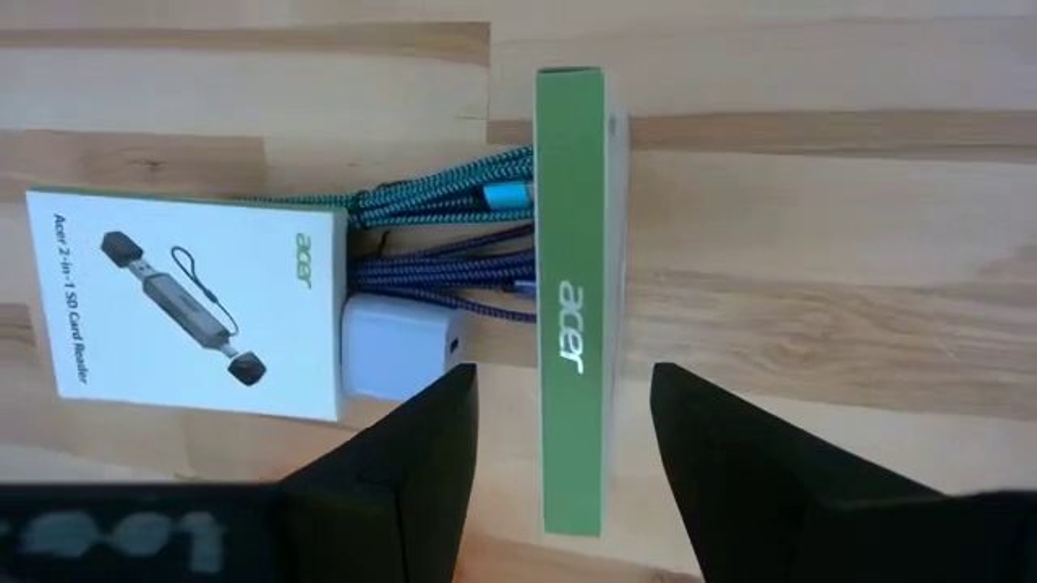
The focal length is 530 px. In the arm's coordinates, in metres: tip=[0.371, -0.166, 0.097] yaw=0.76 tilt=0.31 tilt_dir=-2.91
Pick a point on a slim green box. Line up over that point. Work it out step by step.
Slim green box: at (571, 292)
Spot straight below the gripper: (586, 358)
Gap right in the image ~ -0.004 m
Gap up in the image ~ 0.016 m
Image right, in the arm's axes = (cos(yaw), sin(yaw)) = (cos(0.76), sin(0.76)) = (0.725, 0.689)
Image up, in the arm's axes = (-sin(yaw), cos(yaw)) = (-0.689, 0.725)
Move = gap right * image right + gap up * image up = -0.004 * (0.725, 0.689) + 0.016 * (-0.689, 0.725) = (-0.014, 0.009) m
New position = tip + move = (0.371, -0.166) + (-0.014, 0.009) = (0.357, -0.157) m
Length of the move = sqrt((-0.014)**2 + 0.009**2) = 0.017 m
Lined up already (within 0.02 m)? 0.017 < 0.02, so yes
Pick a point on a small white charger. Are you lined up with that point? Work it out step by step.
Small white charger: at (391, 347)
Spot straight below the gripper: (586, 358)
Gap right in the image ~ -0.088 m
Gap up in the image ~ -0.020 m (measured in the arm's xy plane; from this camera angle, the point appears above the landing spot)
Image right, in the arm's axes = (cos(yaw), sin(yaw)) = (cos(0.76), sin(0.76)) = (0.725, 0.689)
Image up, in the arm's axes = (-sin(yaw), cos(yaw)) = (-0.689, 0.725)
Move = gap right * image right + gap up * image up = -0.088 * (0.725, 0.689) + (-0.020) * (-0.689, 0.725) = (-0.050, -0.075) m
New position = tip + move = (0.371, -0.166) + (-0.050, -0.075) = (0.321, -0.241) m
Length of the move = sqrt((-0.050)**2 + (-0.075)**2) = 0.090 m
Lined up (within 0.02 m)? 0.090 >= 0.02, so no
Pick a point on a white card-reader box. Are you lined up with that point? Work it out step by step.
White card-reader box: at (196, 308)
Spot straight below the gripper: (586, 358)
Gap right in the image ~ -0.156 m
Gap up in the image ~ -0.001 m
Image right, in the arm's axes = (cos(yaw), sin(yaw)) = (cos(0.76), sin(0.76)) = (0.725, 0.689)
Image up, in the arm's axes = (-sin(yaw), cos(yaw)) = (-0.689, 0.725)
Move = gap right * image right + gap up * image up = -0.156 * (0.725, 0.689) + (-0.001) * (-0.689, 0.725) = (-0.112, -0.108) m
New position = tip + move = (0.371, -0.166) + (-0.112, -0.108) = (0.259, -0.274) m
Length of the move = sqrt((-0.112)**2 + (-0.108)**2) = 0.156 m
Lined up (within 0.02 m)? 0.156 >= 0.02, so no
